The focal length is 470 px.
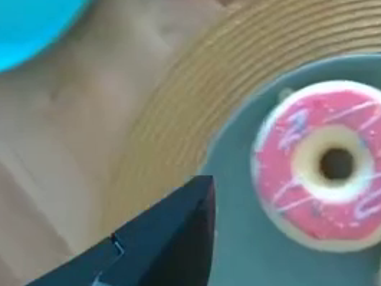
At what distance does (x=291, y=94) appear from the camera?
9.14 inches

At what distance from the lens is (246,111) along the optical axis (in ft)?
0.799

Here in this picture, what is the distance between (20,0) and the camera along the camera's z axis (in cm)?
33.8

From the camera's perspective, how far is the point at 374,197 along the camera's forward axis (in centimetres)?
20.3

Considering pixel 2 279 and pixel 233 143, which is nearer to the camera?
pixel 233 143

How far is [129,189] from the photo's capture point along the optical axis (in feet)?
0.979

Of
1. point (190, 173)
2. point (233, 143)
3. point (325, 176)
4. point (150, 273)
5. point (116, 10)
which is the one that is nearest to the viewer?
point (150, 273)

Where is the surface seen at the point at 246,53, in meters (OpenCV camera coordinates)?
(0.033, -0.051, 0.267)

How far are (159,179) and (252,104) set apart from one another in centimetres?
8.0

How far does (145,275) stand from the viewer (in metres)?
0.065

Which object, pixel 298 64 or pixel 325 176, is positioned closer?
pixel 325 176

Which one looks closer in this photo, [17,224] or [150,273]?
[150,273]

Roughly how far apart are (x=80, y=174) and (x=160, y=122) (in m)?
0.066

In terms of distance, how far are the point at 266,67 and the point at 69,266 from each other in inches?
8.27

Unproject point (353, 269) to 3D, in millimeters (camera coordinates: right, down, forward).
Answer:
(85, 66, 237)

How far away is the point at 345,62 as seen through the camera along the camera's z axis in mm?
229

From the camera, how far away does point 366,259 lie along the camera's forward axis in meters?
0.234

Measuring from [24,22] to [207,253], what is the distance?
0.283 meters

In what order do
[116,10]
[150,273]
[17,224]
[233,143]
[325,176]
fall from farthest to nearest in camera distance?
[17,224] → [116,10] → [233,143] → [325,176] → [150,273]

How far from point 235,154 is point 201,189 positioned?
15.5 centimetres

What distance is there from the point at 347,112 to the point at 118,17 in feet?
0.546

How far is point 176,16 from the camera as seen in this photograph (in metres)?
0.289

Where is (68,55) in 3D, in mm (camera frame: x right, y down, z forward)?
(-78, -58, 324)
